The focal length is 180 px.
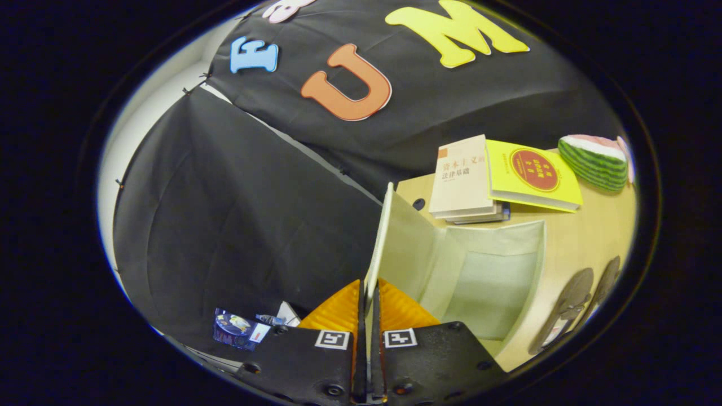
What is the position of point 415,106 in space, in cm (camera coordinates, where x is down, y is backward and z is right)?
(-39.6, -50.9, 16.3)

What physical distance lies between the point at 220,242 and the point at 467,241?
1001 mm

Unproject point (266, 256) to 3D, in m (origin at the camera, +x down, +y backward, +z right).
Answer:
(0.273, -0.840, -0.525)

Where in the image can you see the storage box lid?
[379,242]

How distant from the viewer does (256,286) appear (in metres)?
0.82

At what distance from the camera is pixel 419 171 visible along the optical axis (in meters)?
0.78

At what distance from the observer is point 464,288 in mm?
357

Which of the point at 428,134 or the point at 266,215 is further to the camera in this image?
the point at 266,215

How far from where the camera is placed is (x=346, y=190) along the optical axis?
94.1 cm

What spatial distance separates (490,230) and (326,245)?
0.83 meters

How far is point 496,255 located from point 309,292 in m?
1.03

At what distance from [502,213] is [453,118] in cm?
38.2

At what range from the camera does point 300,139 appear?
2.736ft

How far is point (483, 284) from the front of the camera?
0.33m

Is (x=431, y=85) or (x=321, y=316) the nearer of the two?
(x=321, y=316)

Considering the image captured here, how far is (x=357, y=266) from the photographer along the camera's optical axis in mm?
1058

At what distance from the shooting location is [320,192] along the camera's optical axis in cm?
89.3

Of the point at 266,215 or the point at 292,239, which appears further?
the point at 292,239
